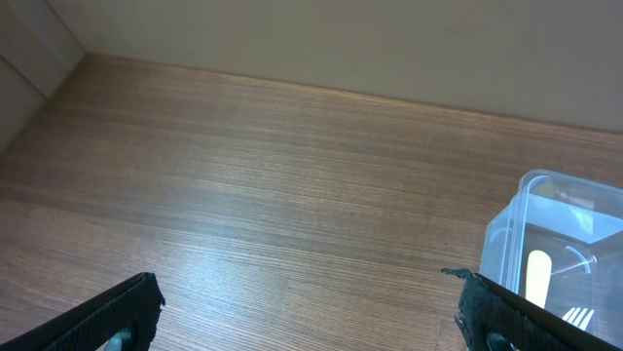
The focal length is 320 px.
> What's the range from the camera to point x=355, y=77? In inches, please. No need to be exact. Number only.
18
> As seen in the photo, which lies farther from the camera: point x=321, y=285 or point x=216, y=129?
point x=216, y=129
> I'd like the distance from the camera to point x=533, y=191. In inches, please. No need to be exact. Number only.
12
